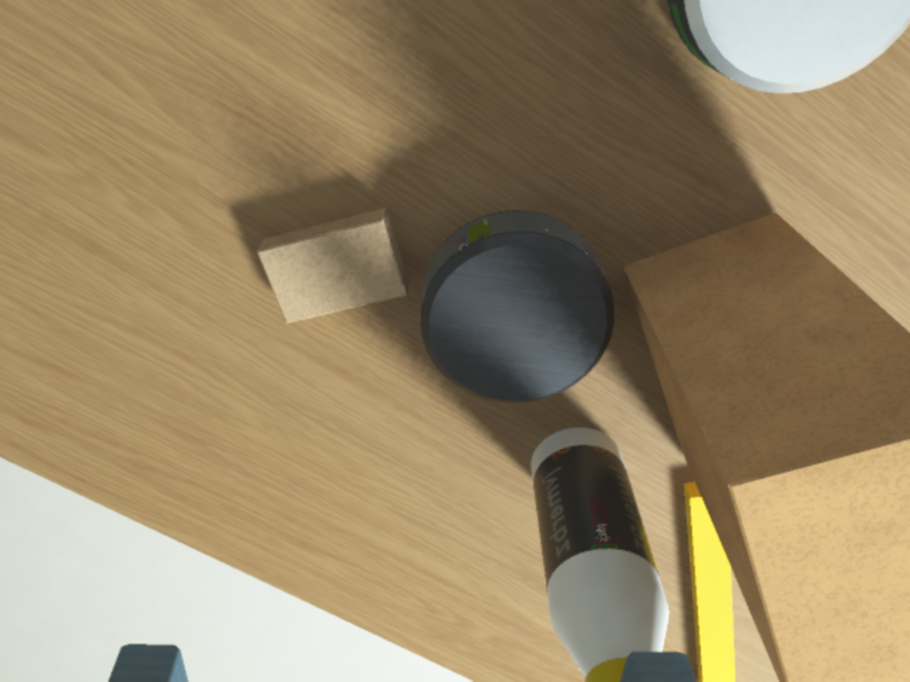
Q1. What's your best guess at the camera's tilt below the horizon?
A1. 61°.

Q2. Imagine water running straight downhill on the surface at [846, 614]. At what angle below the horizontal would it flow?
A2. 0°.

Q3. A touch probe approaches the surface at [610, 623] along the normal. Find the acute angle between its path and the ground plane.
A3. 22°.

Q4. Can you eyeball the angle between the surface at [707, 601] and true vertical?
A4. 90°.

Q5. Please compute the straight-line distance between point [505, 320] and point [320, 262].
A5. 8.7 cm.

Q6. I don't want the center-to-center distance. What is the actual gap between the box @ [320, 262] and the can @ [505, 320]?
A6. 0.7 cm.

